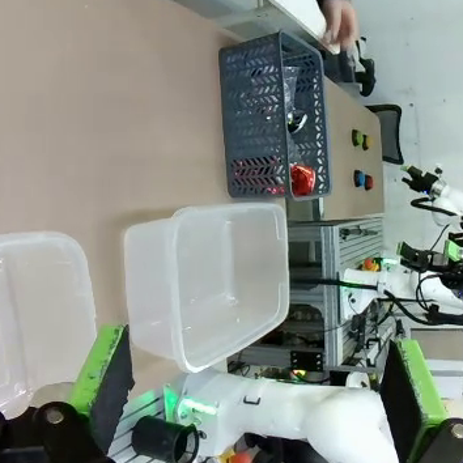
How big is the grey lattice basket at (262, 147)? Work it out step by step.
Actual size ≈ 27.5 cm
Edges: (269, 35), (279, 197)
Size in pixels = √((279 − 269)² + (197 − 35)²) = 162 px
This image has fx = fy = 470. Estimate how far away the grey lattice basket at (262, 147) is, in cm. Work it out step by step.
Distance = focal length × actual size ÷ size in pixels = 470 × 27.5 ÷ 162 = 79.8 cm
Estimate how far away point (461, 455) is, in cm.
8.7
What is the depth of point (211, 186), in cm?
80.7
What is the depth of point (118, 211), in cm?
61.1
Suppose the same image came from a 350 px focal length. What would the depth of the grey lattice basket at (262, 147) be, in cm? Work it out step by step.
Distance = focal length × actual size ÷ size in pixels = 350 × 27.5 ÷ 162 = 59.4 cm
